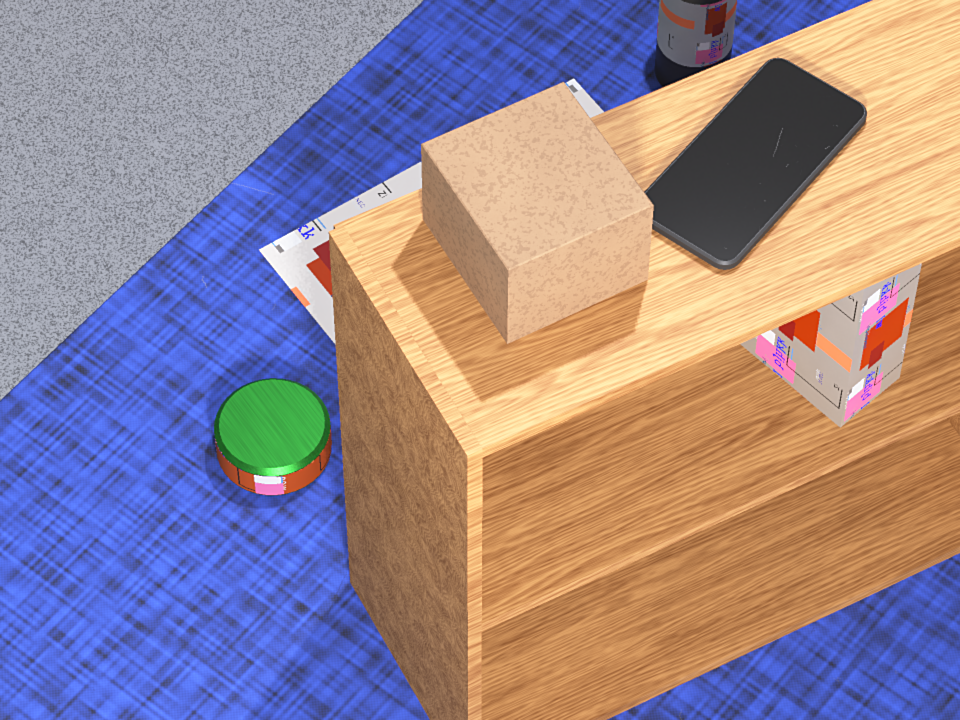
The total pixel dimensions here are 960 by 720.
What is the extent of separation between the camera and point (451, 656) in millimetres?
2147

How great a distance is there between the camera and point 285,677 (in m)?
2.304

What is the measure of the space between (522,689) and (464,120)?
515mm

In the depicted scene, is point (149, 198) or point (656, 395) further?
point (149, 198)

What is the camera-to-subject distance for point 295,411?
7.834 feet

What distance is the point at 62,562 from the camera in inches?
92.77

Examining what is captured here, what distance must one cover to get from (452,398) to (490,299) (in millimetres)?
64

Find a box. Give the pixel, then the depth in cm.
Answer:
(536,211), 191.0 cm

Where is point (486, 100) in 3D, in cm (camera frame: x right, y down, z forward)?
(0.5, -20.6, 259.5)

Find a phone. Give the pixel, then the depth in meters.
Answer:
[752,162], 2.016 meters

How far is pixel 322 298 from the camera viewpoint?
2.487 metres

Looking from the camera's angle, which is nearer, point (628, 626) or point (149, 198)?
point (628, 626)

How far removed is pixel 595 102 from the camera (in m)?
2.594

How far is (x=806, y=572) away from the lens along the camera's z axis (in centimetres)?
234.1

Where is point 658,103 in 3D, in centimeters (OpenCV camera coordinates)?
(11.2, -16.1, 205.3)

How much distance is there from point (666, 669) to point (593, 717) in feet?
0.211

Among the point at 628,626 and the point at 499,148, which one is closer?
the point at 499,148

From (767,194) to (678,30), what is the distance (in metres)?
0.553

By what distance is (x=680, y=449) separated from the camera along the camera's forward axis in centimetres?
215.4
